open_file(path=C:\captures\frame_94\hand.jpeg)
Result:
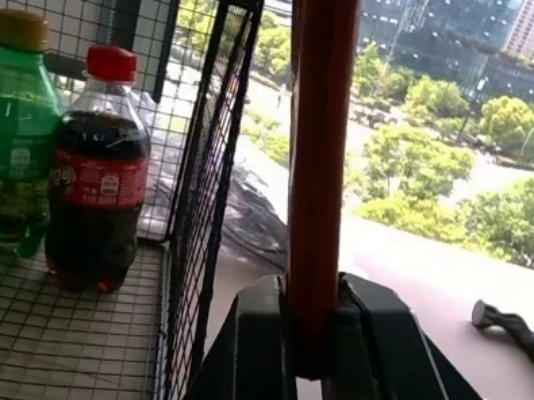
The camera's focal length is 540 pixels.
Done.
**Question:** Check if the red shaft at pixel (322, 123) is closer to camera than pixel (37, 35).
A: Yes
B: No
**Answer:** A: Yes

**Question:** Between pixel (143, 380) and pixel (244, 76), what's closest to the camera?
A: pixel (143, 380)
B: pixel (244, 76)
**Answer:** B: pixel (244, 76)

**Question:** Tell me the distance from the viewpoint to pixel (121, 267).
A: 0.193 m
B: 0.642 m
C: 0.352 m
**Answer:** C: 0.352 m

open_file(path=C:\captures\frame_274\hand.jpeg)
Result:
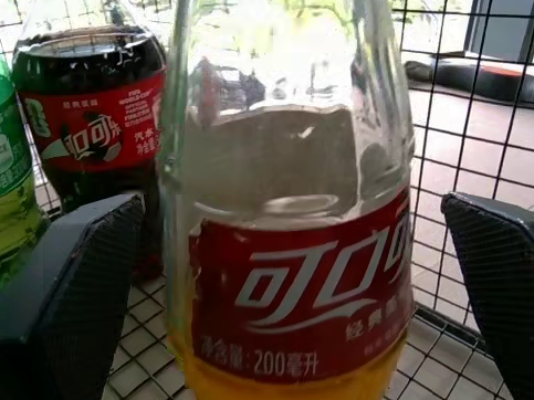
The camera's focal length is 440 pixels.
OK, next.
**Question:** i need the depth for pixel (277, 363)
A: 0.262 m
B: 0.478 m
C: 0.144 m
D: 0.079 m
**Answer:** D: 0.079 m

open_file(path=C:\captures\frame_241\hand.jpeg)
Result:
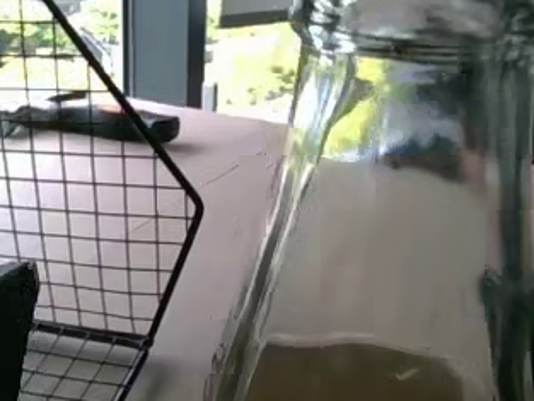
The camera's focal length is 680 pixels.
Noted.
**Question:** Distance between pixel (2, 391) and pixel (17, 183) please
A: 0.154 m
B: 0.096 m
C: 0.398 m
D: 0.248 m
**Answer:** C: 0.398 m

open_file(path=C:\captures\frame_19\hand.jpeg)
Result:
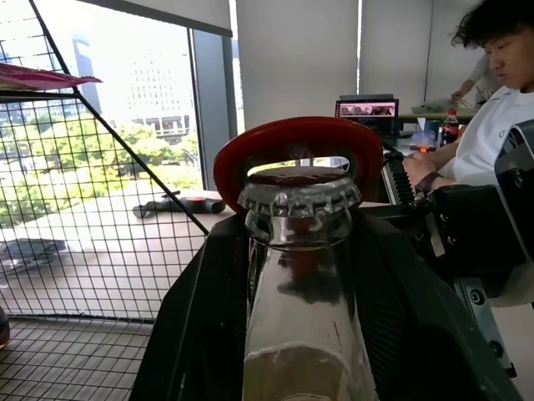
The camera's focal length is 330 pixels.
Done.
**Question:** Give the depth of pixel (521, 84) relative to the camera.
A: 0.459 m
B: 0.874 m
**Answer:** B: 0.874 m

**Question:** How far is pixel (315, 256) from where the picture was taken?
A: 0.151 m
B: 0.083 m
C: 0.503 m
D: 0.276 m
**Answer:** B: 0.083 m

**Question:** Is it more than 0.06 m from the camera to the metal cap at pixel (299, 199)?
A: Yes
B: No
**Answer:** A: Yes

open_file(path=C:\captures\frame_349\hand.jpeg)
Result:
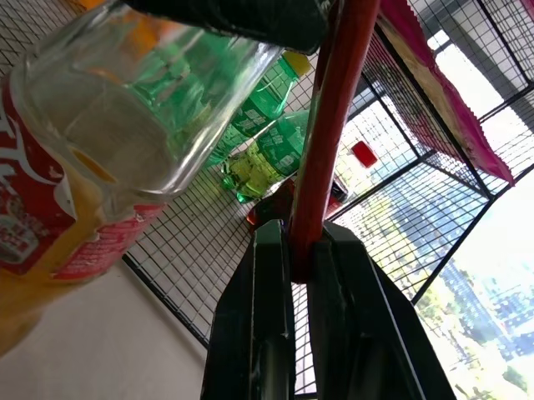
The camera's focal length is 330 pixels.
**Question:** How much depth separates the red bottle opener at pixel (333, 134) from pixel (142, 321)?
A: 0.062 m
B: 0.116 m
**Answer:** B: 0.116 m

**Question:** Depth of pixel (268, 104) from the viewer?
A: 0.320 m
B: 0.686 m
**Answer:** A: 0.320 m

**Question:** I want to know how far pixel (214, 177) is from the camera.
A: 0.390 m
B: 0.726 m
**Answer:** A: 0.390 m

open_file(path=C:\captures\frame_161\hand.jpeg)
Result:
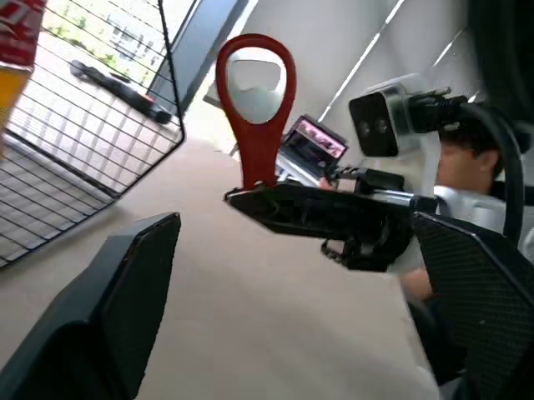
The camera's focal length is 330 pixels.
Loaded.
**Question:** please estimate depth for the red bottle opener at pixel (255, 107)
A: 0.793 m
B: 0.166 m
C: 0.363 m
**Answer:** B: 0.166 m

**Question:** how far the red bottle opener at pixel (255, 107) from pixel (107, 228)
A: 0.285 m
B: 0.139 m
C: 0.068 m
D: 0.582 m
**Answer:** B: 0.139 m

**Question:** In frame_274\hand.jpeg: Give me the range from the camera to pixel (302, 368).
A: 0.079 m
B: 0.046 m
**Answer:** A: 0.079 m

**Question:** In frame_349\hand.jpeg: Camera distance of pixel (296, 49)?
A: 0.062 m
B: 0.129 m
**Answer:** A: 0.062 m

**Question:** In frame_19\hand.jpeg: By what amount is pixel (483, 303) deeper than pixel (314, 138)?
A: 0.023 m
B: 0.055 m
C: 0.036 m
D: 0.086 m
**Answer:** B: 0.055 m

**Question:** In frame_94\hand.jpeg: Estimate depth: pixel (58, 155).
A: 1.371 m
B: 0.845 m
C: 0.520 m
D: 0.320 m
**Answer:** D: 0.320 m

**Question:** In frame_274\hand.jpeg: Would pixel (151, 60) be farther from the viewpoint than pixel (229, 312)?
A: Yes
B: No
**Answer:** A: Yes

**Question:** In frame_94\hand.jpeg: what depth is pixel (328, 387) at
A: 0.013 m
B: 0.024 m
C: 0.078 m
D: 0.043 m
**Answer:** C: 0.078 m

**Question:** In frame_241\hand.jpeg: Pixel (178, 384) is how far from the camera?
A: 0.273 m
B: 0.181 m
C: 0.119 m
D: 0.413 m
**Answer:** A: 0.273 m

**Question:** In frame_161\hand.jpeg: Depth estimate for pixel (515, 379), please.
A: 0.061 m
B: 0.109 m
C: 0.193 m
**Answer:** A: 0.061 m

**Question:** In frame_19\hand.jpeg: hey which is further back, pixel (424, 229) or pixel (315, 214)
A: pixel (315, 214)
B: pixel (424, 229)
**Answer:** B: pixel (424, 229)

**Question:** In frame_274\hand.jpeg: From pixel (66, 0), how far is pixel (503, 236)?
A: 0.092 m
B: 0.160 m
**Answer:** B: 0.160 m

